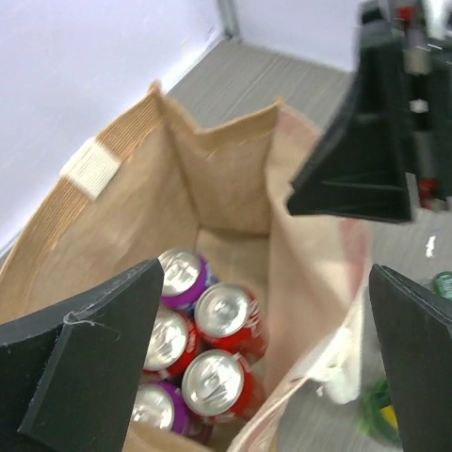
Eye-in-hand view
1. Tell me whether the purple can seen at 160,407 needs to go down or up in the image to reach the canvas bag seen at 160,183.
Up
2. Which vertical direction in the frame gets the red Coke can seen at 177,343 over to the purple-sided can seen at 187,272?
Up
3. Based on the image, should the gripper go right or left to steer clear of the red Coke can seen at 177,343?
Right
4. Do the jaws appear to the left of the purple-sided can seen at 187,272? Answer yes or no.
No
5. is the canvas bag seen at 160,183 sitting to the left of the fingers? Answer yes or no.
Yes
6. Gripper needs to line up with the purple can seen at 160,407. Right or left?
Left
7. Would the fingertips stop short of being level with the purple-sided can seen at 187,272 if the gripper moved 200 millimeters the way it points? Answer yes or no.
No
